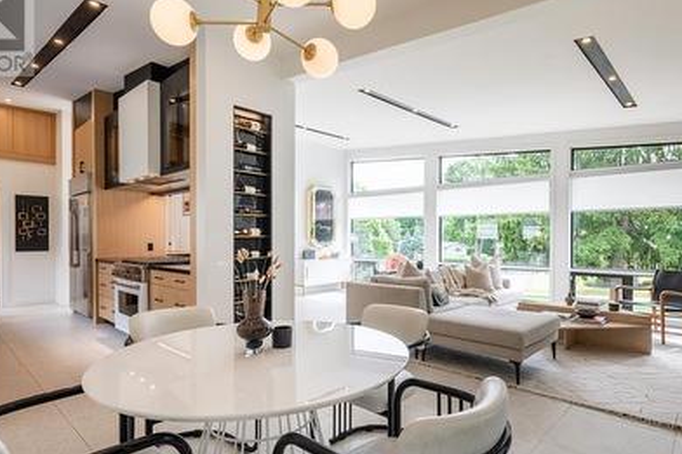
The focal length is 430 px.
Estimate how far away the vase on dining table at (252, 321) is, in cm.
173.4
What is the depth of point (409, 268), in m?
4.916
